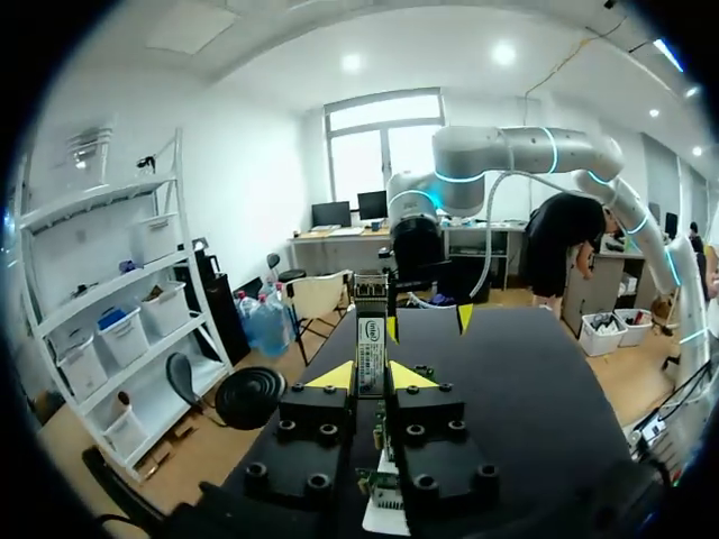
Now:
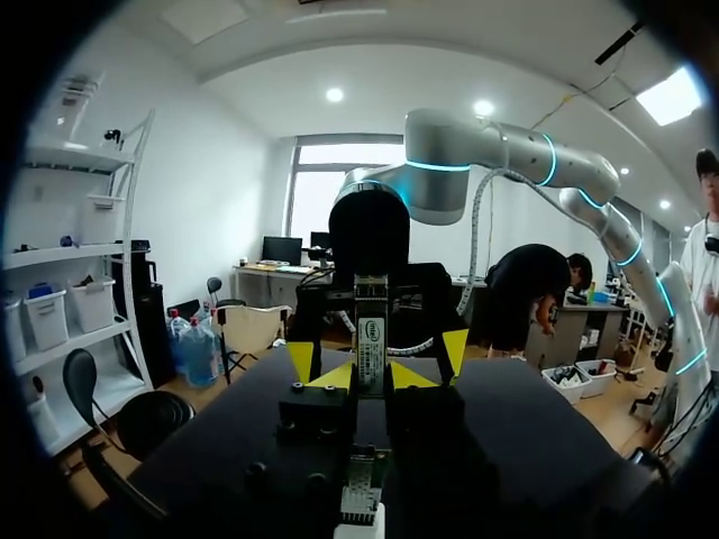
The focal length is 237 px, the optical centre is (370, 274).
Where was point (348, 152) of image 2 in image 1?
[376, 111]
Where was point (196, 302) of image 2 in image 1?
[258, 279]
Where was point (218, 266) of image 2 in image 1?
[273, 242]
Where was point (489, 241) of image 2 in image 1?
[529, 186]
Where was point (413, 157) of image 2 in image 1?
[441, 172]
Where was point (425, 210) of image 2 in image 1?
[454, 209]
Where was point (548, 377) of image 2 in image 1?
[588, 324]
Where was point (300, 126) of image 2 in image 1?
[325, 95]
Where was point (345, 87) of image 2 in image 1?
[360, 55]
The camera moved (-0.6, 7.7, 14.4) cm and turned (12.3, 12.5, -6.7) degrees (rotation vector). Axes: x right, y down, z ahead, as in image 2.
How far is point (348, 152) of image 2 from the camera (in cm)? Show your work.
Match in image 1: (376, 111)
Lens distortion: too large to triangulate
Depth ≈ 298.6 cm
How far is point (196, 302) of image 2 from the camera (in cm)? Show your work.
Match in image 1: (258, 279)
Lens distortion: too large to triangulate
Depth ≈ 189.6 cm
